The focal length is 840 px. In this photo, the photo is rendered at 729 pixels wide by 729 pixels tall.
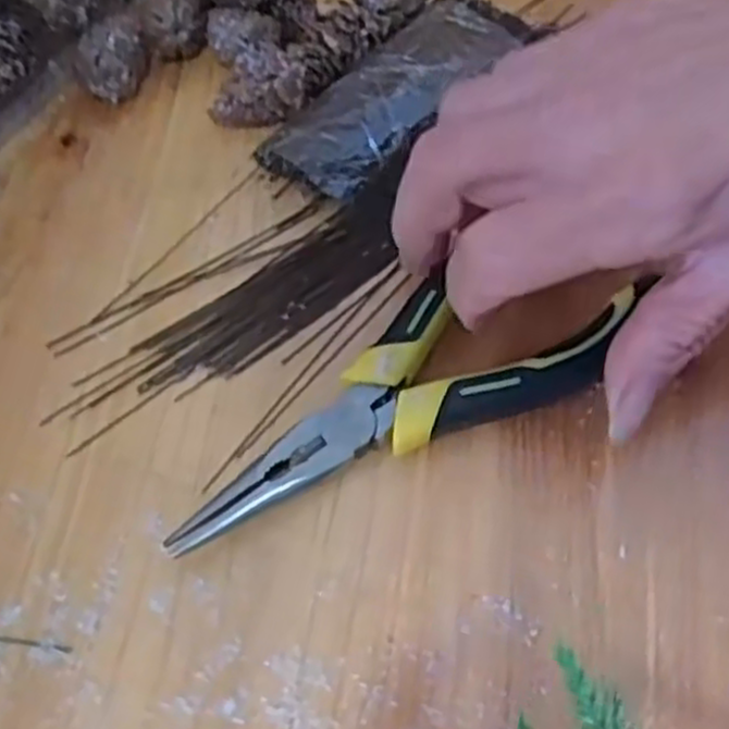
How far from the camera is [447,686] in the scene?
0.718 ft

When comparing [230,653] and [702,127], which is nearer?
[702,127]

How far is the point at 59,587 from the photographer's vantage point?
23.3 centimetres

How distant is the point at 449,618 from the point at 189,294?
13.2 cm

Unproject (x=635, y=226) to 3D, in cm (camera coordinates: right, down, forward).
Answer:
(6.5, -3.3, 20.2)

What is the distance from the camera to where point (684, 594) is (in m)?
0.230

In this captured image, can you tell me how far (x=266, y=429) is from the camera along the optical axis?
10.07 inches

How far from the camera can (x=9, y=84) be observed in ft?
0.984

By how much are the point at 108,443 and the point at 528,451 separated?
126 millimetres

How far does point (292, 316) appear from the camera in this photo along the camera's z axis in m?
0.273

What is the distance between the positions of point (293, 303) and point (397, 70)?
94 millimetres

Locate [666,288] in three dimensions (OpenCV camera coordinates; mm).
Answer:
(81, -20, 226)

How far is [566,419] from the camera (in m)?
0.255

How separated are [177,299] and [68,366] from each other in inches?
1.59

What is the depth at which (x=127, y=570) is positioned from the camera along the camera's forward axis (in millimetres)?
236

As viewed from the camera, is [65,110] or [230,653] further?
[65,110]

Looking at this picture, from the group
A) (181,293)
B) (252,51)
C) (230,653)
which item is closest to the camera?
(230,653)

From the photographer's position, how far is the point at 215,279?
0.917ft

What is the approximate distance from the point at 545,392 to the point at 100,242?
157mm

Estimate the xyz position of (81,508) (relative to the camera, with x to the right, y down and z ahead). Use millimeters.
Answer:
(-83, 42, 246)

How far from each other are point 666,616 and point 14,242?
239 mm

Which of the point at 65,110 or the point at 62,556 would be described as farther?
the point at 65,110

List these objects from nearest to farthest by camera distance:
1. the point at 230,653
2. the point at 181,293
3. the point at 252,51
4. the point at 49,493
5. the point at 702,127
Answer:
1. the point at 702,127
2. the point at 230,653
3. the point at 49,493
4. the point at 181,293
5. the point at 252,51
